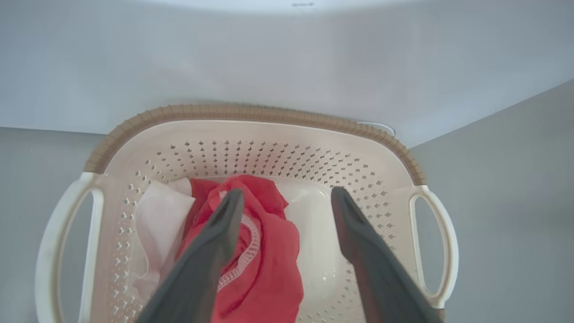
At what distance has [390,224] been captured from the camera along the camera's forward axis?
222mm

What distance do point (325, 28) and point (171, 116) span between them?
0.133 meters

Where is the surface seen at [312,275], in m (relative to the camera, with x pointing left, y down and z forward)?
(-0.032, 0.145, 0.290)

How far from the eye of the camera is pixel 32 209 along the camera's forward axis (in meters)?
0.240

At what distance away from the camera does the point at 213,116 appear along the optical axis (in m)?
0.181

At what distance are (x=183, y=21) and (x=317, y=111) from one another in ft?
0.401

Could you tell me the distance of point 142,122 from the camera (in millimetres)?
173

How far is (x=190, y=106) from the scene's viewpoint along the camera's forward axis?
0.593 ft

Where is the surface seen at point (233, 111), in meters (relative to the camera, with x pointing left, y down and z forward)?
(0.043, -0.040, 0.182)

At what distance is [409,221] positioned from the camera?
0.204 m

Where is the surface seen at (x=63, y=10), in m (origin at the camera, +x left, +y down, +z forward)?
(0.104, -0.070, 0.097)

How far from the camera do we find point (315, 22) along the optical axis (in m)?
0.111

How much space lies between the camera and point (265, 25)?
0.369 ft

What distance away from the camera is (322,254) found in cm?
29.0

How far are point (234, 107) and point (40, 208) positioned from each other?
26.2cm

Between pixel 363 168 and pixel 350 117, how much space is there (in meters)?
0.054

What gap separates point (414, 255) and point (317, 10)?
205 mm
